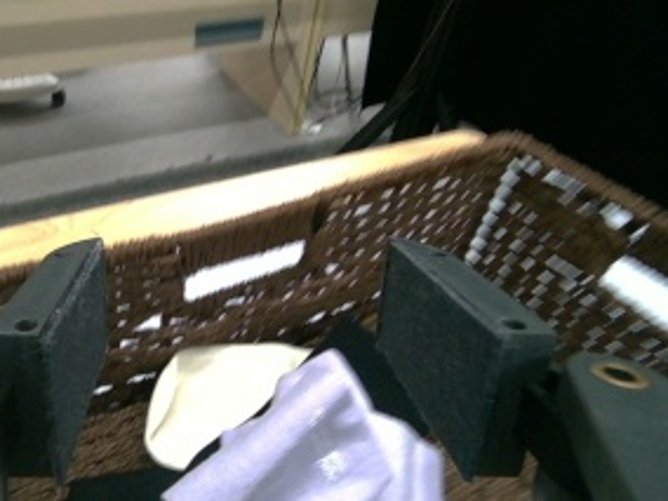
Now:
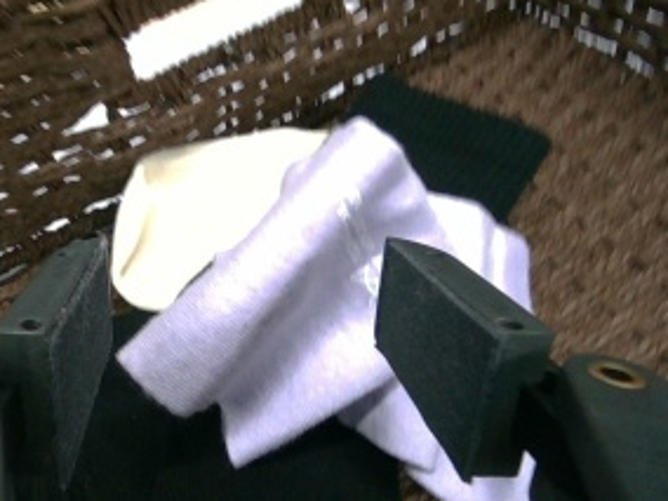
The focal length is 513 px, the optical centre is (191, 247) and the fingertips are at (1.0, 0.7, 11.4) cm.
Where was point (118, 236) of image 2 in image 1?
[153, 407]
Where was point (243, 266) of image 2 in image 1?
[250, 445]
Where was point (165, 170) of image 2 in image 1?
[192, 362]
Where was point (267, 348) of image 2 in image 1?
out of view
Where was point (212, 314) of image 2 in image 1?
[228, 474]
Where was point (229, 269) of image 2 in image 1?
[241, 446]
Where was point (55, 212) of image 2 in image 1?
[106, 381]
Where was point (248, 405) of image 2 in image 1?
out of view
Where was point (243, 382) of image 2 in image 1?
out of view
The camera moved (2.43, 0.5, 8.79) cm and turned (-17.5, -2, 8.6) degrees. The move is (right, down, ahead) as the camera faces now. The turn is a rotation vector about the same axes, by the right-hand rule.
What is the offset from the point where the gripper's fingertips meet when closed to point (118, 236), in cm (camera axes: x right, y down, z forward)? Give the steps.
Match in image 1: (153, 407)
Lens distortion: small
With the camera's turn undone = (153, 407) rotated by (17.5, 2, -8.6) degrees = (184, 248)
Shift in x = 184 - 118 = 66 px
Pixels from centre = 184 - 191 = -7 px
Depth = (focal length · move right - pixels from centre · move ahead) / shift = (513 · 2.43 - (-7) · 8.79) / 66 = (1246.59 - (-61.53)) / 66 = 1308.12 / 66 = 19.8 cm
Right of the camera = (x - centre x) · depth / focal length = (118 - 191) · 19.8 / 513 = -2.8 cm
Down from the camera = (y - centre y) · depth / focal length = (236 - 247) · 19.8 / 513 = -0.4 cm
From the fingertips = (right, down, depth) - fingertips = (-2.8, -0.4, 19.8) - (1.0, 0.7, 11.4) = (-3.8, -1.1, 8.4) cm
Between the fingers? no
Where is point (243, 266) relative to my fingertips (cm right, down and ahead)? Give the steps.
Match in image 1: (250, 445)
Lens distortion: small
With the camera's turn undone = (250, 445) rotated by (17.5, 2, -8.6) degrees = (280, 269)
Shift in x = 280 - 243 = 37 px
Pixels from centre = 280 - 191 = 89 px
Depth = (focal length · move right - pixels from centre · move ahead) / shift = (513 · 2.43 - 89 · 8.79) / 37 = (1246.59 - 782.31) / 37 = 464.28 / 37 = 12.5 cm
Right of the camera = (x - centre x) · depth / focal length = (243 - 191) · 12.5 / 513 = 1.3 cm
Down from the camera = (y - centre y) · depth / focal length = (266 - 247) · 12.5 / 513 = 0.5 cm
From the fingertips = (right, down, depth) - fingertips = (1.3, 0.5, 12.5) - (1.0, 0.7, 11.4) = (0.3, -0.2, 1.1) cm
Between the fingers? maybe
